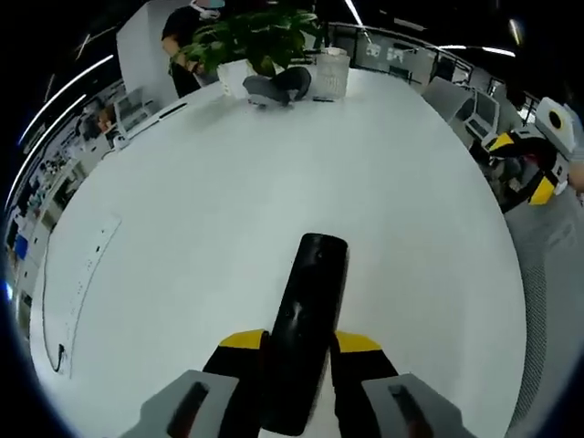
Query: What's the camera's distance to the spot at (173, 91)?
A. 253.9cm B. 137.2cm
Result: B
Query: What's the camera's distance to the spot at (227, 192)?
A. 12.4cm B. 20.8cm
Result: B
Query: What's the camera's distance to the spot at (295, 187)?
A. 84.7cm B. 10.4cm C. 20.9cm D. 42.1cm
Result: C
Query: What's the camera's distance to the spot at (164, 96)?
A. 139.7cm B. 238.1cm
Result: A
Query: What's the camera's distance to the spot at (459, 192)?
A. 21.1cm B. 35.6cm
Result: A
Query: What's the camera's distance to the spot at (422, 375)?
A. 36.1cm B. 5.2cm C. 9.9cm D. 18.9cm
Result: C
